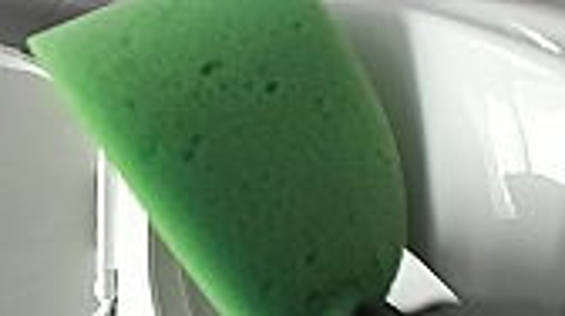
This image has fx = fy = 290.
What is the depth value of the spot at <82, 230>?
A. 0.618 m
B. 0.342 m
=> B
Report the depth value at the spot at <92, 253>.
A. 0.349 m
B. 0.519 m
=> A
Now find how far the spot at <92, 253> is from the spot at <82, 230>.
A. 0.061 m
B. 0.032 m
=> B
